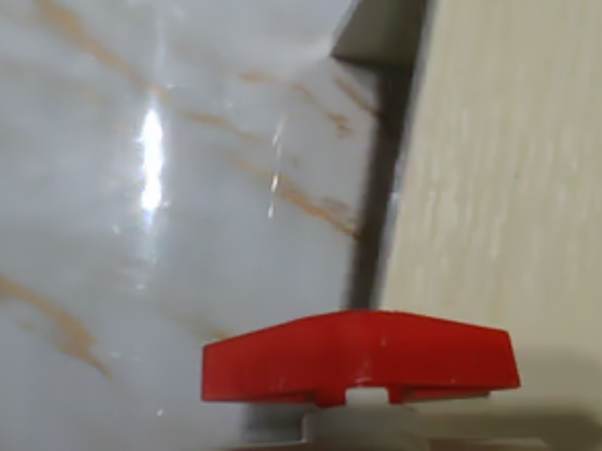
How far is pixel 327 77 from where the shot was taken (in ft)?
1.70

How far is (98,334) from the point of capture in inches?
19.57

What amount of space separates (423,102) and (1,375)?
1.064ft

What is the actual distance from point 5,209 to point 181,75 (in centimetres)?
12.0

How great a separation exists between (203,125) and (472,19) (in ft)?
0.89

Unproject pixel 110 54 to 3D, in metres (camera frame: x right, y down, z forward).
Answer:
(-0.103, -0.093, 0.505)

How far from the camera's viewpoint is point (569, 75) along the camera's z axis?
260 millimetres

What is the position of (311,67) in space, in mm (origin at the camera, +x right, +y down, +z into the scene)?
(5, -86, 518)

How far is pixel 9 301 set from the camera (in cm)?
49.2

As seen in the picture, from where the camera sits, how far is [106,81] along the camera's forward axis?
0.50 m

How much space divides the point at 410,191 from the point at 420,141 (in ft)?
0.04

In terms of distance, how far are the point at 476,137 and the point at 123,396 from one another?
30.3 centimetres

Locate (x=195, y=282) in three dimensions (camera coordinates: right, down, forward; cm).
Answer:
(-5.7, 3.1, 50.4)

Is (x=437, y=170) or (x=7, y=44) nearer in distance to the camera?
(x=437, y=170)

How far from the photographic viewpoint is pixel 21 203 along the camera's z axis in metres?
0.50

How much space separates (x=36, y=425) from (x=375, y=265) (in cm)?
20.4

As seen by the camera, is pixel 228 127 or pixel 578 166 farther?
pixel 228 127

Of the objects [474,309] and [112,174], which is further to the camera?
[112,174]

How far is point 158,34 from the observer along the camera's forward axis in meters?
0.51

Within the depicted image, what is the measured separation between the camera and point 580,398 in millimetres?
255

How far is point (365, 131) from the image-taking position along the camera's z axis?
1.704 feet
